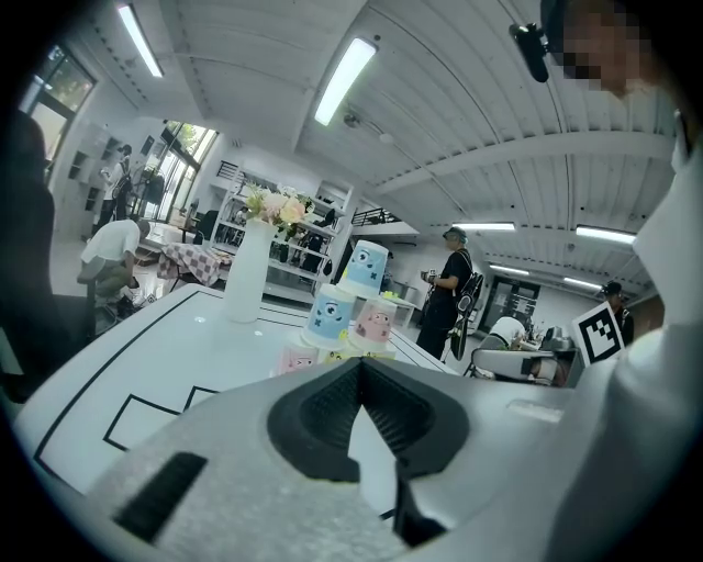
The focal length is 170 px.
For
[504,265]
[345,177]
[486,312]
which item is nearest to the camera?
[345,177]

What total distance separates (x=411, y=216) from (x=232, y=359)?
4631 millimetres

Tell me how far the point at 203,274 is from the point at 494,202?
13.603 feet

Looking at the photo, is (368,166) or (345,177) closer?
(368,166)

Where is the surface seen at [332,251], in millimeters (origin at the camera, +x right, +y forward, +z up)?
(-495, 3203, 491)

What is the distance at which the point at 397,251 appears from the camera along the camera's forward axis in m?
5.730

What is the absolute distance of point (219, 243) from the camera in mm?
2202

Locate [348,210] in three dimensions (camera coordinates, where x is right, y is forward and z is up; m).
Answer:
(-0.186, 3.340, 1.404)

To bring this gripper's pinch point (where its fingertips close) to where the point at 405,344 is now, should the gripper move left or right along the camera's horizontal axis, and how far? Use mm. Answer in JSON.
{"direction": "right", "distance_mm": 174}

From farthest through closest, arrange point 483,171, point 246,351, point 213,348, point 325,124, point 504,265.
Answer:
point 504,265 > point 483,171 > point 325,124 > point 246,351 > point 213,348

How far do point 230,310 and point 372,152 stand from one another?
119.02 inches

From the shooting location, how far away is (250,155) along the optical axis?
547.2 centimetres

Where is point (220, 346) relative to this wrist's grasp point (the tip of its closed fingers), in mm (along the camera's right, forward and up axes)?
(-250, 121, -70)

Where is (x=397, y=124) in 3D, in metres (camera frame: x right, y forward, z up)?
(0.504, 1.648, 1.952)

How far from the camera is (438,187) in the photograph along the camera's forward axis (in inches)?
103.76

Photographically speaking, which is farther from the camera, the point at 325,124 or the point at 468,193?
the point at 468,193

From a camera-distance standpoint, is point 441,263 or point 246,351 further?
point 441,263

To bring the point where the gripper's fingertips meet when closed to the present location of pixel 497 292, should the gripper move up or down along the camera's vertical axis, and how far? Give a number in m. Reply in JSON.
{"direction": "down", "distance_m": 0.454}

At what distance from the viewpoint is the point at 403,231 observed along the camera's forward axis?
5068 mm

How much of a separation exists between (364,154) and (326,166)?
88.1 cm

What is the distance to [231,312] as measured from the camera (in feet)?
1.056

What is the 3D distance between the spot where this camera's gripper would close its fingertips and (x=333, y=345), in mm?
128

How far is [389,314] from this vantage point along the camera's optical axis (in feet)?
0.883

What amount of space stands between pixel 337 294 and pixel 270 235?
0.790 feet

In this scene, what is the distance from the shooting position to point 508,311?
4.072 metres

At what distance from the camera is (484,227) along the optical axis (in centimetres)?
248.4

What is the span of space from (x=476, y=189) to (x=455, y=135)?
1.149 meters
